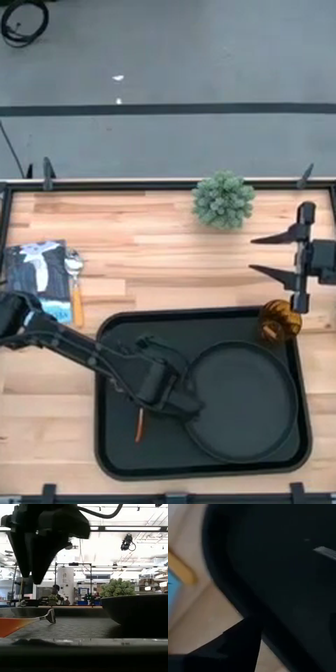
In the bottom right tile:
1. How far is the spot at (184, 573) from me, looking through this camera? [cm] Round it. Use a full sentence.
In camera coordinates, the spot at (184, 573) has a depth of 24 centimeters.
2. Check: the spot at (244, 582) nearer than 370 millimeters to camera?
Yes.
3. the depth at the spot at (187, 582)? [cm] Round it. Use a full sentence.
The spot at (187, 582) is at a depth of 24 centimeters.
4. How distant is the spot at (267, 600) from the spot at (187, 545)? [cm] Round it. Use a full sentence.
Going straight from the spot at (187, 545) to the spot at (267, 600) covers 12 centimeters.
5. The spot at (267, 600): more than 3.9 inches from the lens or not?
Yes.
